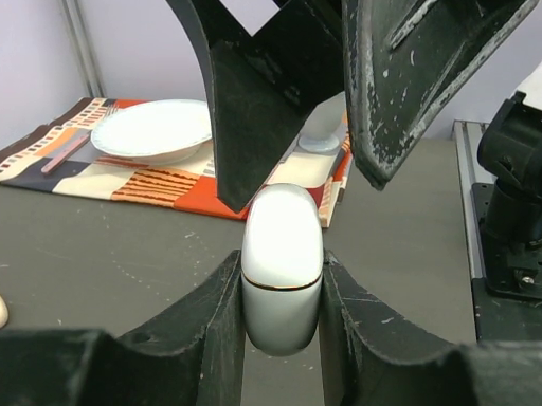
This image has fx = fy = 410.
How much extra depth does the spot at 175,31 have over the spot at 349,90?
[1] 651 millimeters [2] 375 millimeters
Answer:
1
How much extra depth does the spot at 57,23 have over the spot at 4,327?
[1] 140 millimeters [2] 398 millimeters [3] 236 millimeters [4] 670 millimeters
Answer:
2
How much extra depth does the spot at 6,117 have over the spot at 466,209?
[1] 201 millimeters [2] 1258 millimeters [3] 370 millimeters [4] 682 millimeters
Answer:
1
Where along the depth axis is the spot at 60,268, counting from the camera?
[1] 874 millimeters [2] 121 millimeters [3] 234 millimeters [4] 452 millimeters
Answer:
4
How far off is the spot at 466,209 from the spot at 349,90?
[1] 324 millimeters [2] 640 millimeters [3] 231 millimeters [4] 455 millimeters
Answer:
4
